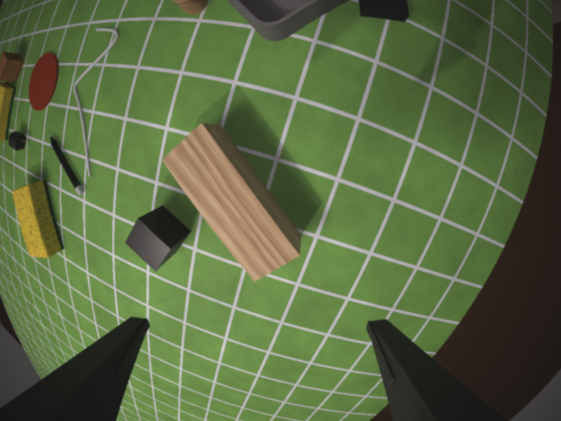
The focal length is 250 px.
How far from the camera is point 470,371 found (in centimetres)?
139.2

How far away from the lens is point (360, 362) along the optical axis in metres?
0.29

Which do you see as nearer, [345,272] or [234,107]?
[234,107]

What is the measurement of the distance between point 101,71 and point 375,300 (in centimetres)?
41.8

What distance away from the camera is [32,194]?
242 millimetres

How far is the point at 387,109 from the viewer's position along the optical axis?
0.20m

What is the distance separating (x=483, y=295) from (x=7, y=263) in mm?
2175

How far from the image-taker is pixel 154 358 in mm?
337

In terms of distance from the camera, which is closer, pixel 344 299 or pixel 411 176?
pixel 411 176

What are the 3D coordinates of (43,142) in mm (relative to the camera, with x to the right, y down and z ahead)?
(-354, -102, 253)

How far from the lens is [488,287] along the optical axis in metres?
1.17

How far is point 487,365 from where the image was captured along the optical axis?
1365 millimetres

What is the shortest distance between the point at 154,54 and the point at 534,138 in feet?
1.44

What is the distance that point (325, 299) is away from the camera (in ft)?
0.87

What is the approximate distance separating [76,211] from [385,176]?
0.39 m

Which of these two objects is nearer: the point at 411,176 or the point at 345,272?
the point at 411,176

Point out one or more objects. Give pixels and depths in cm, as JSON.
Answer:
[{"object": "cylinder", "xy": [191, 4], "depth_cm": 17.3}, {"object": "block", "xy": [234, 201], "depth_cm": 19.7}, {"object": "coaster", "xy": [43, 81], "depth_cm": 22.3}, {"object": "sponge", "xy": [38, 219], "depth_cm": 25.0}, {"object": "pen", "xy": [66, 166], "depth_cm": 24.9}]

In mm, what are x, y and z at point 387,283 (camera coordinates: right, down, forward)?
(117, 79, 252)
